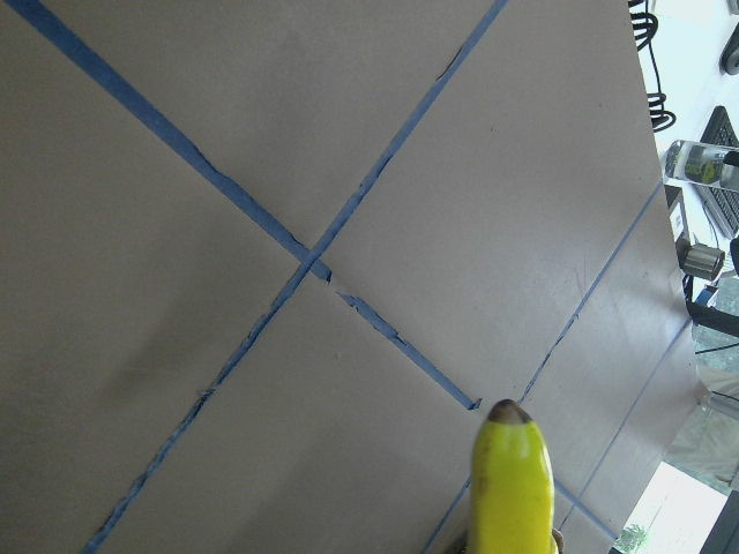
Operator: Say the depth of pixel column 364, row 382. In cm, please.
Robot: The camera is 44.5 centimeters from pixel column 364, row 382.
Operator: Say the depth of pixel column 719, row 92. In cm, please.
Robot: The camera is 100.3 centimeters from pixel column 719, row 92.
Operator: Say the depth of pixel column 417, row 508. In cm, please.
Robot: The camera is 56.9 centimeters from pixel column 417, row 508.
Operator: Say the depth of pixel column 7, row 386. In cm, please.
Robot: The camera is 26.6 centimeters from pixel column 7, row 386.
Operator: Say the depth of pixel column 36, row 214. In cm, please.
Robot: The camera is 25.0 centimeters from pixel column 36, row 214.
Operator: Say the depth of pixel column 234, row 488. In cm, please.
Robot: The camera is 38.9 centimeters from pixel column 234, row 488.
